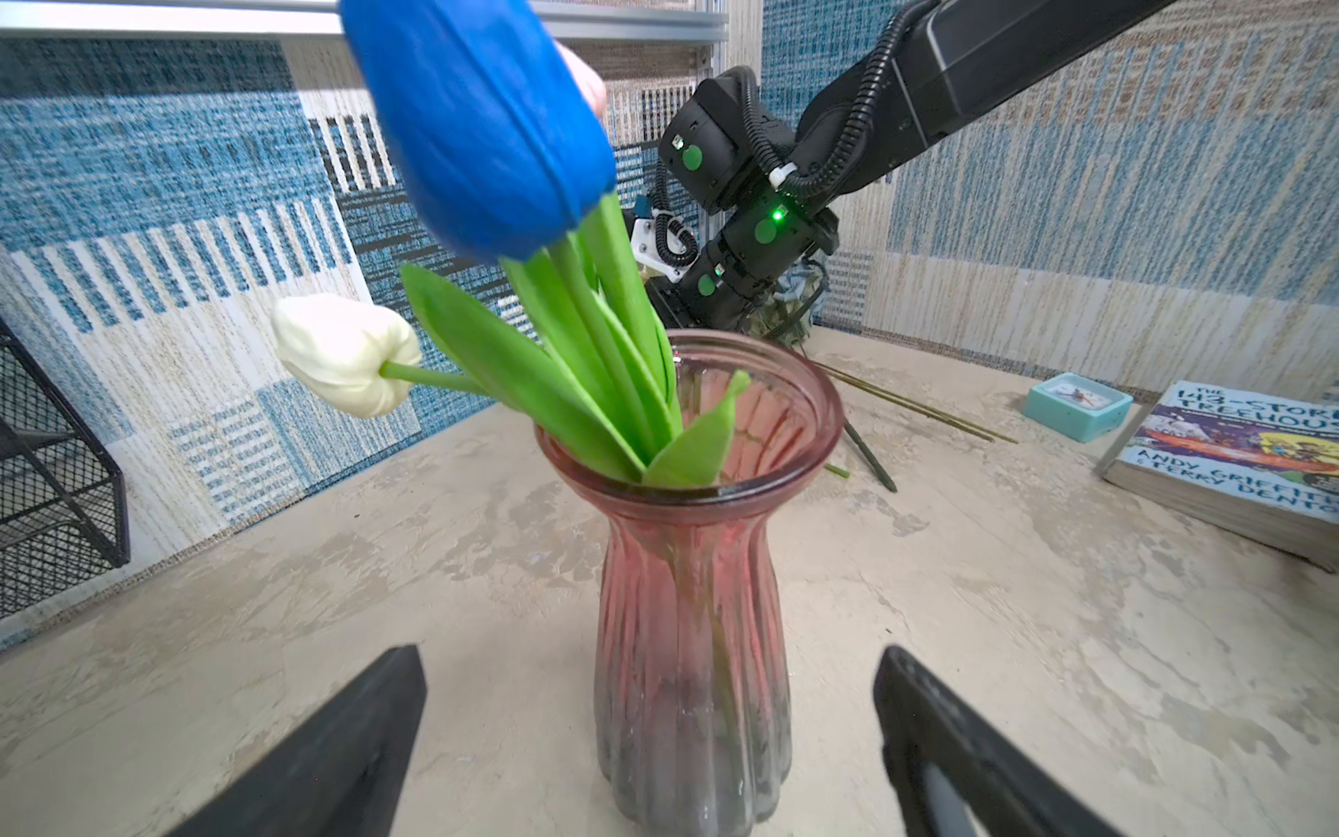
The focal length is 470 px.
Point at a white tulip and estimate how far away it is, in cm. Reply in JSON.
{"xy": [337, 335], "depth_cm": 13.6}
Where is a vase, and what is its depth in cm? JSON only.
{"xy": [690, 646], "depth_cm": 17.1}
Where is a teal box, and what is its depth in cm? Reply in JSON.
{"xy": [1081, 408], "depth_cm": 45.1}
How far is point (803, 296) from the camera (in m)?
0.640
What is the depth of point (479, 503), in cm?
45.1
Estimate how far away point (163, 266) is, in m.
0.390
